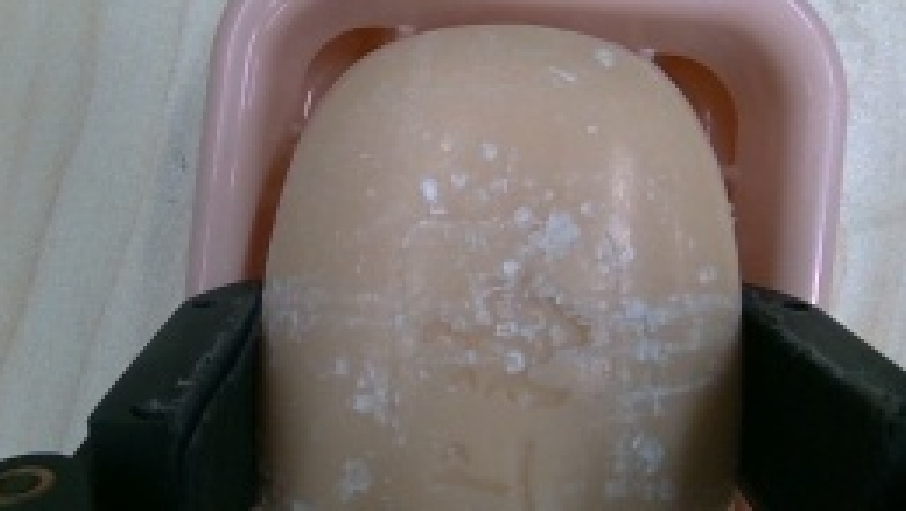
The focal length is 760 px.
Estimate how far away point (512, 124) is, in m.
0.077
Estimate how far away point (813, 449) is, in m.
0.075
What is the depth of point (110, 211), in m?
0.135
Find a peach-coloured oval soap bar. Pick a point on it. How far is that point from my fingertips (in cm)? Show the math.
Where the fingertips would meet: pixel (488, 337), depth ≈ 11.4 cm
Peach-coloured oval soap bar: pixel (501, 292), depth ≈ 7.5 cm
Ahead = object depth - fingertip depth = 7.5 - 11.4 = -3.9 cm
Right of the fingertips ≈ -0.2 cm
Down from the fingertips ≈ -0.7 cm
Straight-line distance = √(ahead² + right² + down²) = √((-3.9)² + (-0.2)² + (-0.7)²) = 4.0 cm
